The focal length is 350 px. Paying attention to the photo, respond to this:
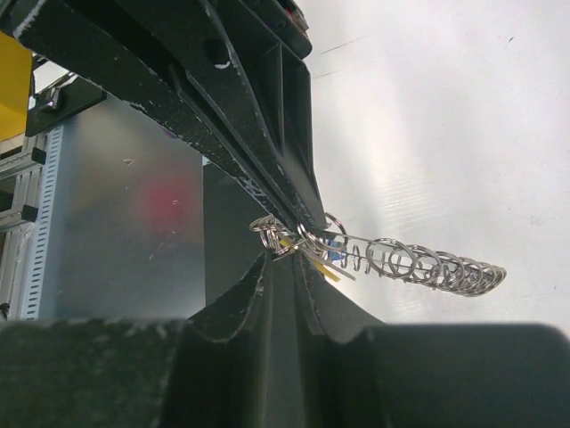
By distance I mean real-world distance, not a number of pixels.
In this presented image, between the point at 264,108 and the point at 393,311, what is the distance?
307mm

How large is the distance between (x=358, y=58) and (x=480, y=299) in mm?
351

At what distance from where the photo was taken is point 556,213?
0.35 meters

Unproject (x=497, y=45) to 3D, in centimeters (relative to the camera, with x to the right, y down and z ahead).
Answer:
(25.6, -20.9, 41.7)

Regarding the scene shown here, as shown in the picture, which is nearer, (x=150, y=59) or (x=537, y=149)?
(x=150, y=59)

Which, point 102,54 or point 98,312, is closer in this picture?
point 102,54

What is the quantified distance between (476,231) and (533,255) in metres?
0.06

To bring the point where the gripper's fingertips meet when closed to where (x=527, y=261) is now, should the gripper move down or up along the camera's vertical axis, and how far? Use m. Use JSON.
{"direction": "down", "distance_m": 0.025}

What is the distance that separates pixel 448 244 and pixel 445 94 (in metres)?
0.19

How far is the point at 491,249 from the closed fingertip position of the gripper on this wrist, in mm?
299

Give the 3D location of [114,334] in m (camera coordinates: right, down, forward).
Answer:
(-0.016, 0.011, 0.033)

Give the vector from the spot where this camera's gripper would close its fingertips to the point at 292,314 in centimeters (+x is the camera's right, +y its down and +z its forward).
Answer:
(0.9, 9.7, 26.6)

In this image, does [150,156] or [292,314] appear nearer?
[292,314]

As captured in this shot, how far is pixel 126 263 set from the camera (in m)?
0.53

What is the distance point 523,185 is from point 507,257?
0.08 meters

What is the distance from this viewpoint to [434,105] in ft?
1.40

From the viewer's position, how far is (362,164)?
439mm

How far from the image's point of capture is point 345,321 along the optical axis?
0.08 meters

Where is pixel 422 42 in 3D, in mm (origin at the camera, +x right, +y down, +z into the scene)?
(181, -234, 458)

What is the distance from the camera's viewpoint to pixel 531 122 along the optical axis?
0.38m

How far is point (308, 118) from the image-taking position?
0.528 feet

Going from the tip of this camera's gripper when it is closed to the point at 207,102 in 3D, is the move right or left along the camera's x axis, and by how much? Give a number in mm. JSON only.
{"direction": "left", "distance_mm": 26}

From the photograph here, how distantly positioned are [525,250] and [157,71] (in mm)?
374

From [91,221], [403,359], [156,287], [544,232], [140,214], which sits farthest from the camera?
[91,221]

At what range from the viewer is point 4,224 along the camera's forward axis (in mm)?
653

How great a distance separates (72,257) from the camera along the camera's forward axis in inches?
22.95

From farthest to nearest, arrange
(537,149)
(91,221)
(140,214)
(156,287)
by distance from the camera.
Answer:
(91,221) > (140,214) > (156,287) > (537,149)
